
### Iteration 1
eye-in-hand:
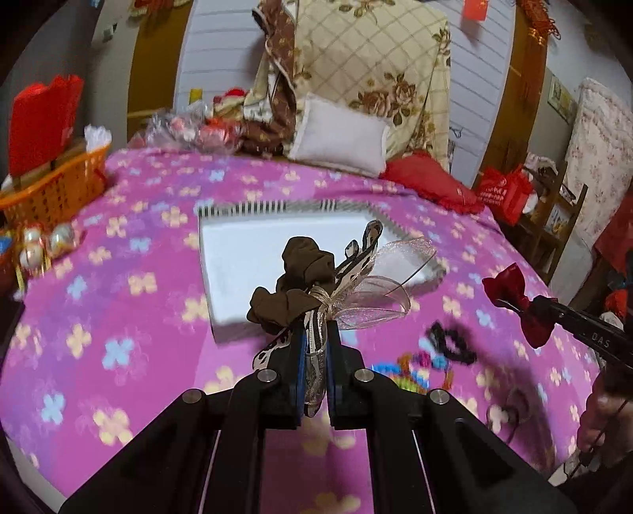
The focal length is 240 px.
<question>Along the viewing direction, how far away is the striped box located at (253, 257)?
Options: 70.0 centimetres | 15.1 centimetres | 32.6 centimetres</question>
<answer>32.6 centimetres</answer>
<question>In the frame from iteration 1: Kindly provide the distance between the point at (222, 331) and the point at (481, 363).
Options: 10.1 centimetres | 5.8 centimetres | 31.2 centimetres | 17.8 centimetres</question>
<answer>31.2 centimetres</answer>

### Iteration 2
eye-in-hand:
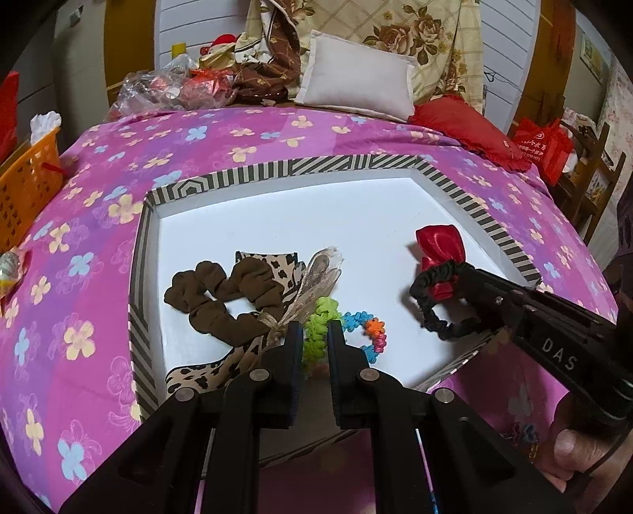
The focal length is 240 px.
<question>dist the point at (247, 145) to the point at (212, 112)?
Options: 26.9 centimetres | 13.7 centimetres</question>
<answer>26.9 centimetres</answer>
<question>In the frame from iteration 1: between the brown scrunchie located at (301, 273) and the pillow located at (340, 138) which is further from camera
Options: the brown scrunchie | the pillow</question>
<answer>the pillow</answer>

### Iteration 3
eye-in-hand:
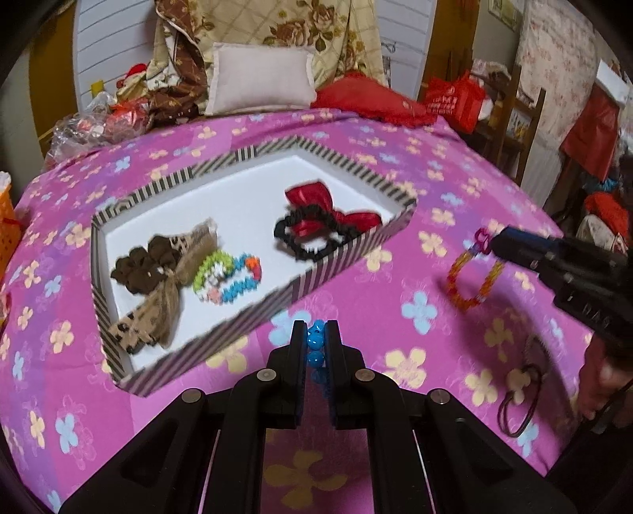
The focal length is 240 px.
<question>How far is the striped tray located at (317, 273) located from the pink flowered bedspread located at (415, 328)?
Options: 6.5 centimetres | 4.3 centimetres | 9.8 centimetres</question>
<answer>9.8 centimetres</answer>
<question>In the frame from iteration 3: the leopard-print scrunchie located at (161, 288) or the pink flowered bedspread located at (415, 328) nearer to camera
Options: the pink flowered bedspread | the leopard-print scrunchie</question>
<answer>the leopard-print scrunchie</answer>
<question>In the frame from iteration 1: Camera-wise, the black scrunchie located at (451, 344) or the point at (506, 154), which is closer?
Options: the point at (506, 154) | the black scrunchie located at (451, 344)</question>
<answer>the black scrunchie located at (451, 344)</answer>
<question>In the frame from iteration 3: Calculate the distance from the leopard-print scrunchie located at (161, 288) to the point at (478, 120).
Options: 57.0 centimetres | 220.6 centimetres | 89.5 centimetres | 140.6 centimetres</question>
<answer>140.6 centimetres</answer>
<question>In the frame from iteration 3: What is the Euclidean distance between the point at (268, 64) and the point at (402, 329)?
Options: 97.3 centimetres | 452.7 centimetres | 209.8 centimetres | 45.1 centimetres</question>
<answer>97.3 centimetres</answer>
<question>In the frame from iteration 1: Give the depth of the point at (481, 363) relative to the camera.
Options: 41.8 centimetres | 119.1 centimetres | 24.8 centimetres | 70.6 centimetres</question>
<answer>24.8 centimetres</answer>
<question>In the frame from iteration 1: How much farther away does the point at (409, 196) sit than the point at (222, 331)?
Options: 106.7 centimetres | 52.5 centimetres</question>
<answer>52.5 centimetres</answer>
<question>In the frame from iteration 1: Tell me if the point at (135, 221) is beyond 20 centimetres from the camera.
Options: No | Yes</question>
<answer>Yes</answer>
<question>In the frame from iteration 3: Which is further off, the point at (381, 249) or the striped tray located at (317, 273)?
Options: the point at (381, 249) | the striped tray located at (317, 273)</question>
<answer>the point at (381, 249)</answer>
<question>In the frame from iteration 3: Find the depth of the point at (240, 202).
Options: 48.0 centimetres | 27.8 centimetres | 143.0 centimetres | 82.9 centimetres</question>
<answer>27.8 centimetres</answer>
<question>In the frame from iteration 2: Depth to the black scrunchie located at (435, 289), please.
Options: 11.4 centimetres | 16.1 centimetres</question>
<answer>16.1 centimetres</answer>
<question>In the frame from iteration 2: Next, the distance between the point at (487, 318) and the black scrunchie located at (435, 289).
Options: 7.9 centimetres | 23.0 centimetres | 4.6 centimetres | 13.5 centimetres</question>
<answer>4.6 centimetres</answer>
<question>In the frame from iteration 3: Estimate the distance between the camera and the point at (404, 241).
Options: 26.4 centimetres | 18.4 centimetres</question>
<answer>26.4 centimetres</answer>
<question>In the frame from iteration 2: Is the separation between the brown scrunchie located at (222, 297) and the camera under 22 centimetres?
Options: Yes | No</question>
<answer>Yes</answer>
